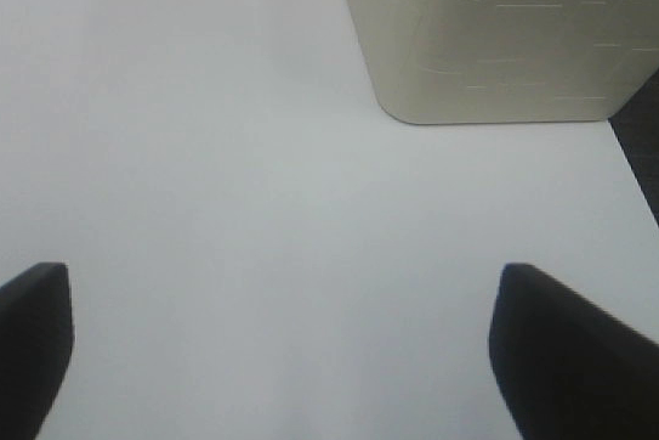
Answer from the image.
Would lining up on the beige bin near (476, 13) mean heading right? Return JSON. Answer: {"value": true}
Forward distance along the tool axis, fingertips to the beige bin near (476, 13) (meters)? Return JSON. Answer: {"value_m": 0.286}
